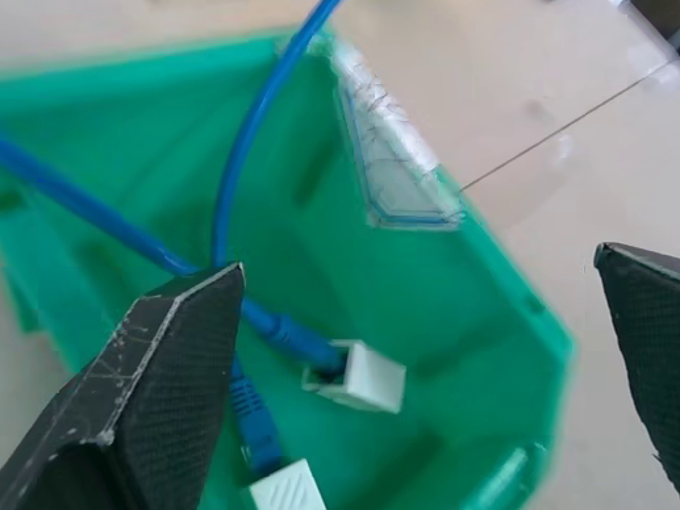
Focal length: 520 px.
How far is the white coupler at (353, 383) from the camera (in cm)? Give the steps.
Actual size ~ 2.4 cm
Edge pixels: (346, 405), (366, 345)
Apparent size = sqrt((366 - 346)**2 + (405 - 345)**2) = 63 px
Depth = focal length * actual size / apparent size = 520 * 2.4 / 63 = 19.8 cm
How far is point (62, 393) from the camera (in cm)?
6.1
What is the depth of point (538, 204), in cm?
33.8
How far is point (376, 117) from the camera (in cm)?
16.6
